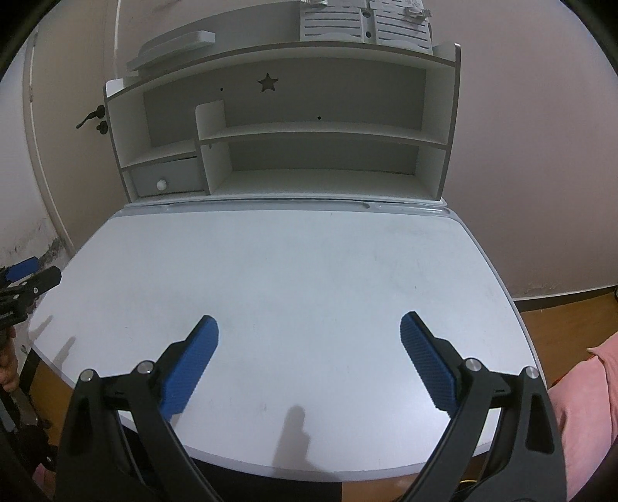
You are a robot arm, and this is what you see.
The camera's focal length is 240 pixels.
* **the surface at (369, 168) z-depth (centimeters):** 56
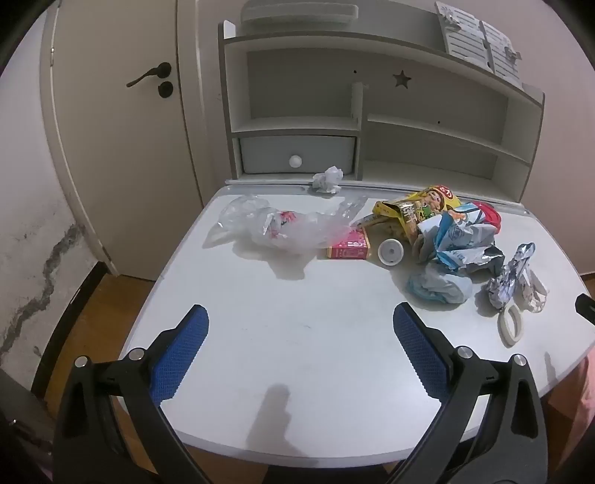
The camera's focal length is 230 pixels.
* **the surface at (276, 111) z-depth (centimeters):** 49
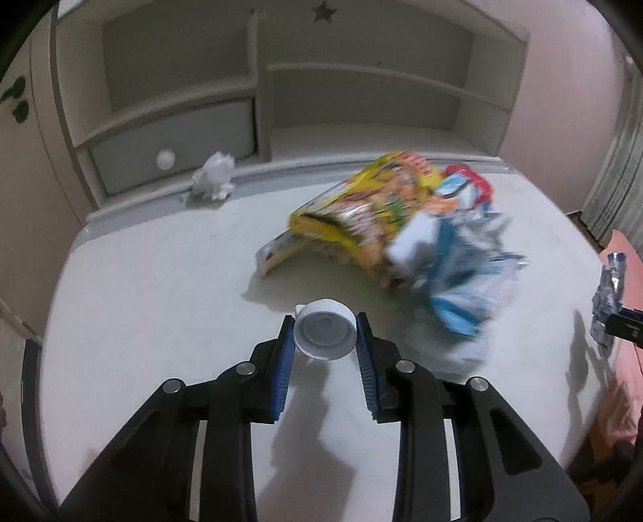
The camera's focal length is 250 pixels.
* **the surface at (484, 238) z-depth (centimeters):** 13
